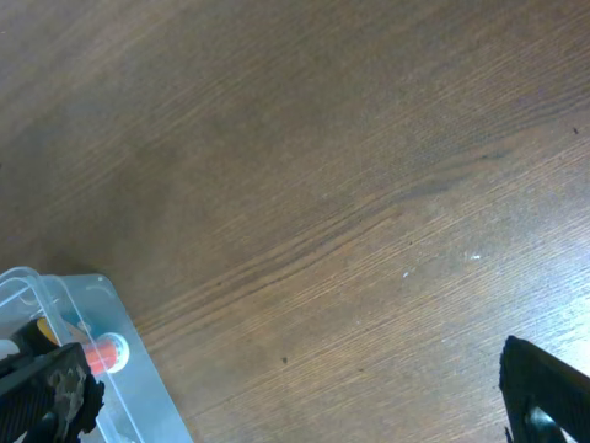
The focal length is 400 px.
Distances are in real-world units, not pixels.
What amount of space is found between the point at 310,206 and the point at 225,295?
11.3 centimetres

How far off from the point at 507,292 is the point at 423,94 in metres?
0.176

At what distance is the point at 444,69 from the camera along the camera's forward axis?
337 millimetres

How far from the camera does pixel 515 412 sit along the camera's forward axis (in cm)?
9.0

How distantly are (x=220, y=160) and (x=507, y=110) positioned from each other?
247 millimetres

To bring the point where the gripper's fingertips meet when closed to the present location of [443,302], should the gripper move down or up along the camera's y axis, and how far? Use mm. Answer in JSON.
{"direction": "down", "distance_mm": 32}

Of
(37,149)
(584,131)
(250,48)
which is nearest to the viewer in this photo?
(584,131)

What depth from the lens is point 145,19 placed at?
1.272 ft

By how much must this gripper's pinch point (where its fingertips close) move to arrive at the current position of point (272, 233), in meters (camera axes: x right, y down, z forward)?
(-0.017, -0.024, 0.264)

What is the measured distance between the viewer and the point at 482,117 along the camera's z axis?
331 mm

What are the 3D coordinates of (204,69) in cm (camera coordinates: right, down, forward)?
(-8.6, -14.4, 37.5)

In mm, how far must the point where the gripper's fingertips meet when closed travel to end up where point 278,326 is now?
268

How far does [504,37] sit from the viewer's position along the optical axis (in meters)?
0.330

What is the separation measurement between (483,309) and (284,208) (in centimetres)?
18.4

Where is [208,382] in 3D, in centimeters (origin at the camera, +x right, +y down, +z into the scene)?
(-8.0, 14.9, 36.6)

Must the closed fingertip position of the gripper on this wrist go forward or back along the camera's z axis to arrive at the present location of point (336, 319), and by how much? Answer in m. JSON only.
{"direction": "forward", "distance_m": 0.252}

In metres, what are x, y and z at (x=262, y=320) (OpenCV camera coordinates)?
(-0.030, 0.089, 0.358)

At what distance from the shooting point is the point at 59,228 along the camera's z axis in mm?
398

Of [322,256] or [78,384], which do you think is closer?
[78,384]

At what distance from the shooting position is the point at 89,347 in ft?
0.986

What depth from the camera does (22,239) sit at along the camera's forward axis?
0.406 m

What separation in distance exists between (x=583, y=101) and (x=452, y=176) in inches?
4.42

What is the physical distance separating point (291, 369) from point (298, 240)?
0.114 meters

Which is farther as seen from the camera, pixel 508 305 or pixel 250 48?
pixel 250 48

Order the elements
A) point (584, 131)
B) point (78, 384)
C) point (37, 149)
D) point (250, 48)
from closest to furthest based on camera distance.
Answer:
point (78, 384), point (584, 131), point (250, 48), point (37, 149)

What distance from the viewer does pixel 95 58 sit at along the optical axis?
15.60 inches

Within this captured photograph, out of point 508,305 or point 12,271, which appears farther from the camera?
point 508,305
